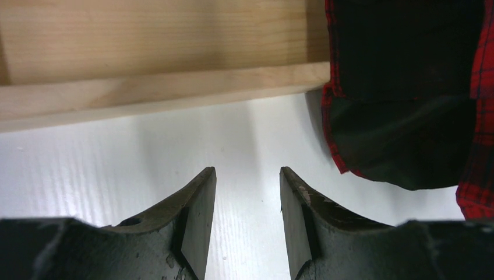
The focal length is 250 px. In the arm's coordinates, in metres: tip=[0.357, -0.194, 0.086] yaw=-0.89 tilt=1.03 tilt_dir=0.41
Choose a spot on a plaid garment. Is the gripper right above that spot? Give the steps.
Plaid garment: pixel (408, 87)
Going straight down, the gripper lands at: (212, 169)
Offset right in the picture ≈ 0.137 m
Offset up in the picture ≈ 0.066 m
Picture right, in the arm's axes = (cos(yaw), sin(yaw)) = (cos(-0.89), sin(-0.89)) = (0.629, -0.777)
Picture up, in the arm's axes = (-sin(yaw), cos(yaw)) = (0.777, 0.629)
Move = offset right · picture right + offset up · picture up = 0.137 · (0.629, -0.777) + 0.066 · (0.777, 0.629) = (0.137, -0.065) m
Target = tip + move = (0.357, -0.194) + (0.137, -0.065) = (0.494, -0.259) m
Distance to move = √(0.137² + (-0.065)²) = 0.152 m
Lined up (within 0.02 m)? 0.152 ≥ 0.02, so no
